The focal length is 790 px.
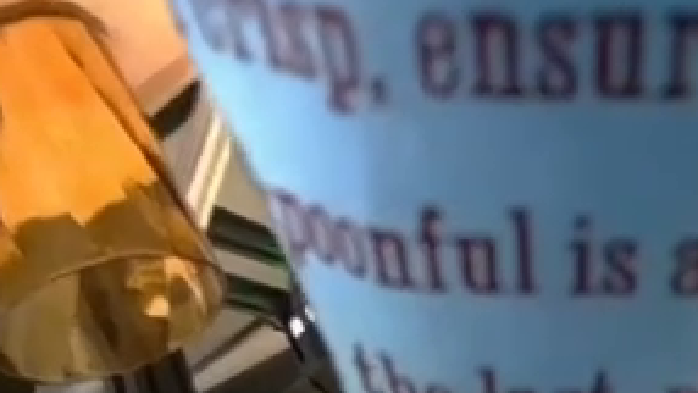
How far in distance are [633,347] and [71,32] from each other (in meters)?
0.38

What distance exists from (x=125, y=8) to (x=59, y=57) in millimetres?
56

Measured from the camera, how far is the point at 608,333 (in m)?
0.04

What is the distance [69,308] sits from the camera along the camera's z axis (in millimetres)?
352

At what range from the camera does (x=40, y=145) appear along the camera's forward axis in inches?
13.40

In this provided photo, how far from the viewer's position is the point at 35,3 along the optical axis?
390 mm

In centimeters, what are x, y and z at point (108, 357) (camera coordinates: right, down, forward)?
(-10.2, 6.9, 36.2)

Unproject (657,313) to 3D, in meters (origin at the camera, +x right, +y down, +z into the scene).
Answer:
(0.018, 0.007, 0.043)

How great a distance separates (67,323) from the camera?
1.152ft

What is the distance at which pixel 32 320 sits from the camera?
0.34m

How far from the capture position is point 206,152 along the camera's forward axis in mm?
470

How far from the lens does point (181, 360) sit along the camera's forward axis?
0.43 metres

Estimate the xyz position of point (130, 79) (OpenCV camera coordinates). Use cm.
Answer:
(-11.7, -6.4, 45.3)

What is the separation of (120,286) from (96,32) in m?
0.13

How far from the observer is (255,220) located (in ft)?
1.98
